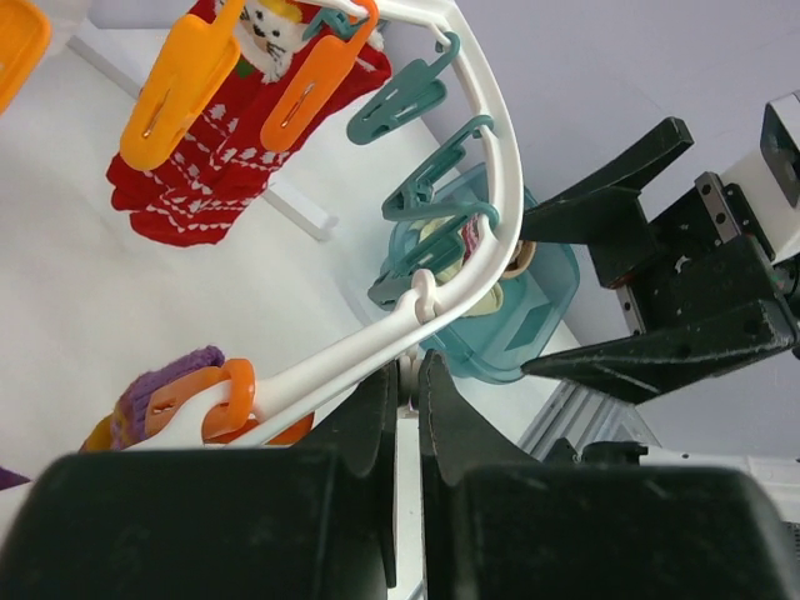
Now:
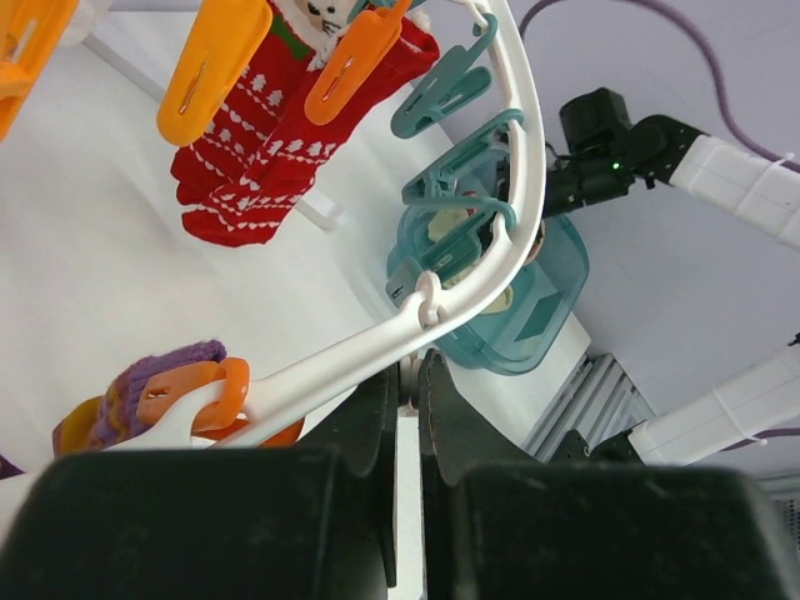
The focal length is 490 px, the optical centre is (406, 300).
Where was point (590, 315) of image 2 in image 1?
[580, 325]
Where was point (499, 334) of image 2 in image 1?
[488, 344]
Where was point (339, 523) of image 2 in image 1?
on the gripper
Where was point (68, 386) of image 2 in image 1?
[67, 394]
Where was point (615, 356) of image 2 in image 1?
hidden
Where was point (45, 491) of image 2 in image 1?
on the gripper
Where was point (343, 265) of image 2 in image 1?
[336, 276]
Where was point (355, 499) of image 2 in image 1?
on the gripper
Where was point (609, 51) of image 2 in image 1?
[597, 69]
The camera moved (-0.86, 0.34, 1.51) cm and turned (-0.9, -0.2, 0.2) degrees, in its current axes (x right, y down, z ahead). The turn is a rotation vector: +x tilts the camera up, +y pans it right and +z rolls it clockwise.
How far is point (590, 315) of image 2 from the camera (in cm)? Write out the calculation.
Match in image 1: (580, 325)
Lens distortion: small
Without the rotation = (580, 325) rotated by (0.9, 0.2, -0.2) degrees = (582, 317)
Disparity in x = 582 - 590 = -8 px, too small to triangulate
Depth ≈ 87.0 cm
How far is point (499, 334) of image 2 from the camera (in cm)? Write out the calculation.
Match in image 1: (488, 344)
Lens distortion: small
Without the rotation = (488, 344) rotated by (0.9, 0.2, -0.2) degrees = (490, 336)
Disparity in x = 490 - 499 = -9 px, too small to triangulate
Depth ≈ 70.6 cm
